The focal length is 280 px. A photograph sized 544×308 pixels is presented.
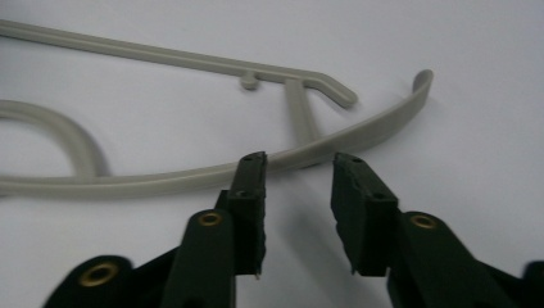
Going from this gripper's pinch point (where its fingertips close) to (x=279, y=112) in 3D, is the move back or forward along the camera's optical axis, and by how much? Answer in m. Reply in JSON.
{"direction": "forward", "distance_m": 0.042}

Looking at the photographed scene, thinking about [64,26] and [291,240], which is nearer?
[291,240]

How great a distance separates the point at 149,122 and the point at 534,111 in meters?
0.212

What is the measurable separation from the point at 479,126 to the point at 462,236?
64 millimetres

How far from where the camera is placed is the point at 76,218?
0.418 feet

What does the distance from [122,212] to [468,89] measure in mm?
198

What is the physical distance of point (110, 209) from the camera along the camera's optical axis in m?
0.129

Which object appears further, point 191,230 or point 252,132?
point 252,132

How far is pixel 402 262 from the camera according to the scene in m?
0.065

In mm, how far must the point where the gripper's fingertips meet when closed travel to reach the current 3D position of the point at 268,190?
22

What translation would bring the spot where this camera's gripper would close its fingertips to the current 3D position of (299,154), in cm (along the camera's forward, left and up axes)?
(0.3, -0.3, 0.6)

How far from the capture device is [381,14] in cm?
19.2

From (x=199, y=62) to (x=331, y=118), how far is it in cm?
8.6

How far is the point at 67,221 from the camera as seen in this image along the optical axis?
127mm

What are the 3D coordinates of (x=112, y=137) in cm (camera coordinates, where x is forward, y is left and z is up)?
(14.7, 8.4, 0.8)

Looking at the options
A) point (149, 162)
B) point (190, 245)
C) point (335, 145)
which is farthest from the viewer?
point (149, 162)

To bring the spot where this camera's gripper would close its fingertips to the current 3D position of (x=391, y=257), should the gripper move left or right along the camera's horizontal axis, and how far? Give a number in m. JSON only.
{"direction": "right", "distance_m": 0.022}

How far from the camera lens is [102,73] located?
0.168 meters

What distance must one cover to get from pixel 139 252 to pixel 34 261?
0.046 meters

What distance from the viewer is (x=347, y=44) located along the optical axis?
7.04 inches

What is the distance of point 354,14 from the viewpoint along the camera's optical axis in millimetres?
192

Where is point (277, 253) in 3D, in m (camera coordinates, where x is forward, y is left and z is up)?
(0.120, -0.003, -0.043)

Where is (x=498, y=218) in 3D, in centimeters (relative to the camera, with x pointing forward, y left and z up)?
(12.6, -10.3, -3.0)

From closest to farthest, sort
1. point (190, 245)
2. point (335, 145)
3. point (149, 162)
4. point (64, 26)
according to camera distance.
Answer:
1. point (190, 245)
2. point (335, 145)
3. point (149, 162)
4. point (64, 26)

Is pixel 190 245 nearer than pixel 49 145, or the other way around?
pixel 190 245

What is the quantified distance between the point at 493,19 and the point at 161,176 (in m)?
0.235

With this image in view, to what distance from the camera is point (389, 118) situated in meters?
0.120
